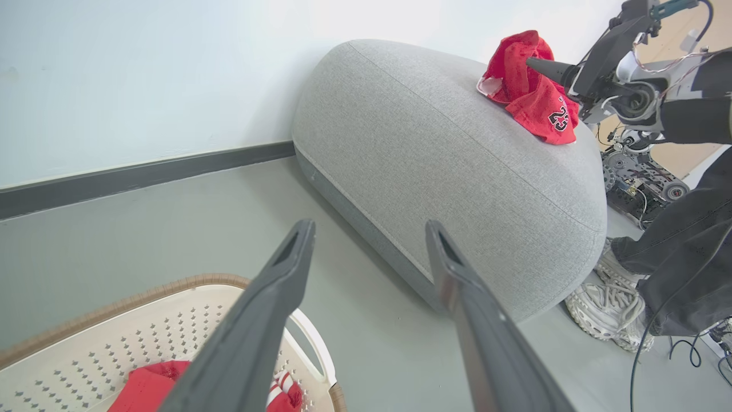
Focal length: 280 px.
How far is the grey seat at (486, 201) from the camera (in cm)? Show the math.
Real size ≈ 52.8 cm
Edge pixels: (304, 89), (592, 267)
Apparent size = sqrt((592 - 304)^2 + (267 - 89)^2) = 339 px
Distance = focal length * real size / apparent size = 280 * 52.8 / 339 = 43.6 cm
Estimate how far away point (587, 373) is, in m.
0.635
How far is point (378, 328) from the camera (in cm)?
49.5
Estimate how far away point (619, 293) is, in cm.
72.6
